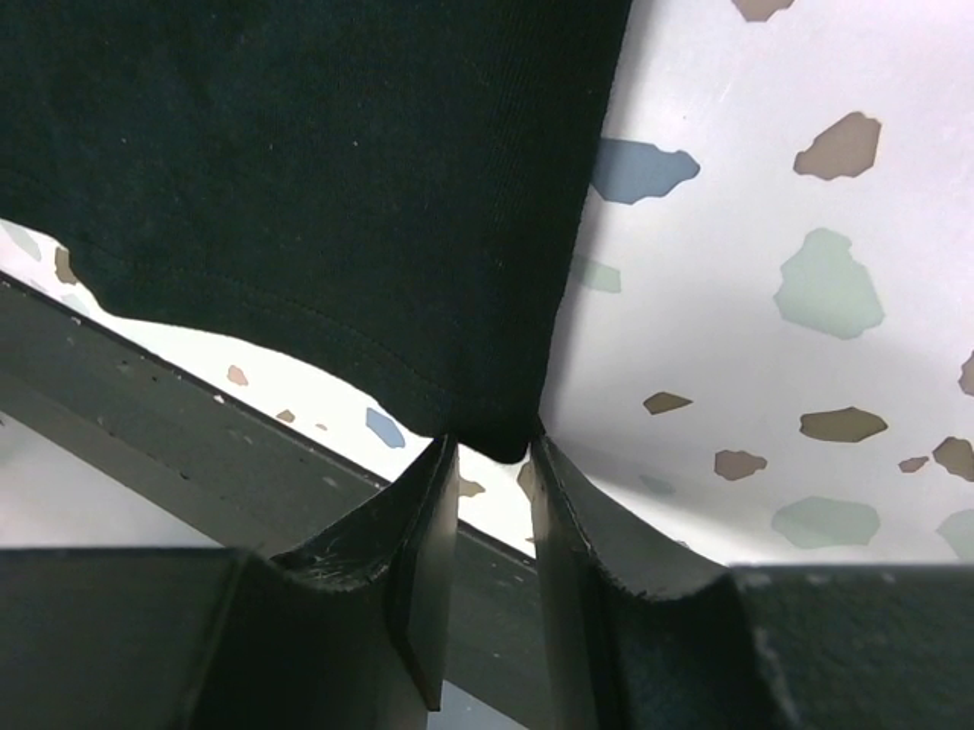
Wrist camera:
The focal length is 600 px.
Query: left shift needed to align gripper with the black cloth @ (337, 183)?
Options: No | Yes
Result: Yes
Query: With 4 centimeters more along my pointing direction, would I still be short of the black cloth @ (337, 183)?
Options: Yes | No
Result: No
